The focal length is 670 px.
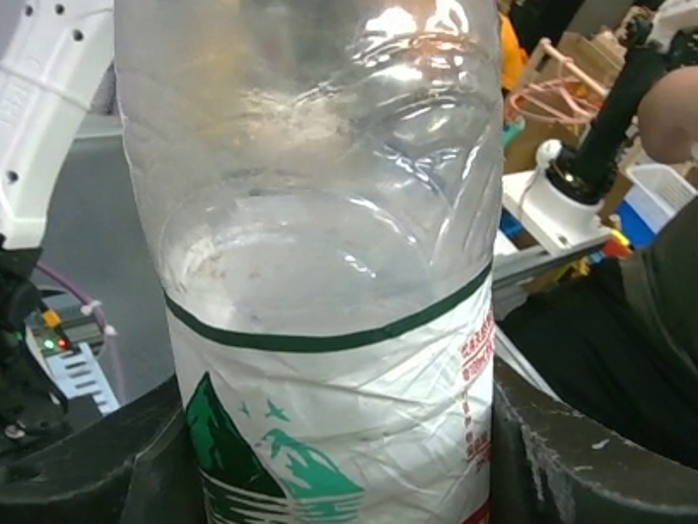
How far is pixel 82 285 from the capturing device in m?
0.631

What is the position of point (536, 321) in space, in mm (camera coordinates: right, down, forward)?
(298, 95, 1062)

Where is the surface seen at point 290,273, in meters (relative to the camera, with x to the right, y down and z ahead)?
(-0.007, 0.001, 0.082)

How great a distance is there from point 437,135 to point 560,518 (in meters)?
0.046

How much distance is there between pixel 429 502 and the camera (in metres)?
0.093

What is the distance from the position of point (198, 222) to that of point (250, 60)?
22 millimetres

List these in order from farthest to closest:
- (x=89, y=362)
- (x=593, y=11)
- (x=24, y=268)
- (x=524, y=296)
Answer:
(x=593, y=11) → (x=524, y=296) → (x=89, y=362) → (x=24, y=268)

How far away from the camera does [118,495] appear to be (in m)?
0.068

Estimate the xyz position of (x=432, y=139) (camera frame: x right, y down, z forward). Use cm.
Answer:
(1.1, -1.5, 8.4)

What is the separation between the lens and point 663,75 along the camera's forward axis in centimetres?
85.2

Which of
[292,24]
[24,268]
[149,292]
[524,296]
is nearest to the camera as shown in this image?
[292,24]

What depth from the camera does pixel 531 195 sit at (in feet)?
3.226

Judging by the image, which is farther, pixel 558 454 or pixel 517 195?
pixel 517 195

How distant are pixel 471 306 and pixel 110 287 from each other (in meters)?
0.603

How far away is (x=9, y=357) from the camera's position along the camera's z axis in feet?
1.698

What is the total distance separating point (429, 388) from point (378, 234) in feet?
0.073

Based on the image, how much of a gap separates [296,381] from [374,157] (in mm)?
30

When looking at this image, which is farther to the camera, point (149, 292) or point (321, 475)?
point (149, 292)

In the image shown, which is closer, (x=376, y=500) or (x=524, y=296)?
(x=376, y=500)

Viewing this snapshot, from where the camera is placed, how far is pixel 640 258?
3.540ft

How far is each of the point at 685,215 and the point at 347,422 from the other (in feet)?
3.541

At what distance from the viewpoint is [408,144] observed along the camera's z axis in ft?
0.273

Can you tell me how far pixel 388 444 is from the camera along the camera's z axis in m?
0.088
